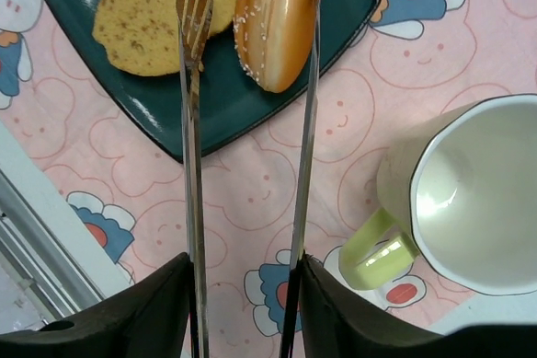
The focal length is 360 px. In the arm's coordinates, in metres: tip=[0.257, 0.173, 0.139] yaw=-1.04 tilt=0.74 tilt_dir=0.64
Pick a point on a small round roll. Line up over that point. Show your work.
Small round roll: pixel (273, 25)
Spot straight below the gripper: (269, 219)
Gap right in the picture ≈ 0.007 m
Gap up in the picture ≈ 0.113 m
Picture right, in the arm's axes = (cos(yaw), sin(yaw)) = (cos(-1.04), sin(-1.04)) = (0.506, -0.862)
Picture up, in the arm's axes = (-sin(yaw), cos(yaw)) = (0.862, 0.506)
Move = gap right · picture right + gap up · picture up = 0.007 · (0.506, -0.862) + 0.113 · (0.862, 0.506) = (0.101, 0.051) m
Target = tip + move = (0.257, 0.173) + (0.101, 0.051) = (0.358, 0.224) m
Length of the move = √(0.101² + 0.051²) = 0.113 m
Lined up before moving (within 0.02 m)? 0.113 ≥ 0.02, so no
